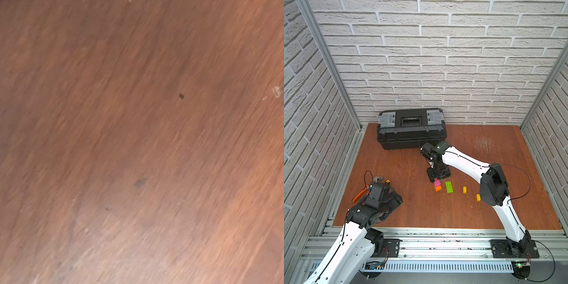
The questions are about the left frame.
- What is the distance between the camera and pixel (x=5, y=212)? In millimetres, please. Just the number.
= 159
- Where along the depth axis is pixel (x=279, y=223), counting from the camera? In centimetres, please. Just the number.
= 18.1
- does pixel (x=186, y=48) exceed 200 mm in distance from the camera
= No
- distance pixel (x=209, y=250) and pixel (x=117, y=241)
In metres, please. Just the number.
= 0.045
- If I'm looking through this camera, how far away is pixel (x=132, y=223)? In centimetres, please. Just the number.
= 16.8
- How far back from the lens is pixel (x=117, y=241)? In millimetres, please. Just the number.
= 168
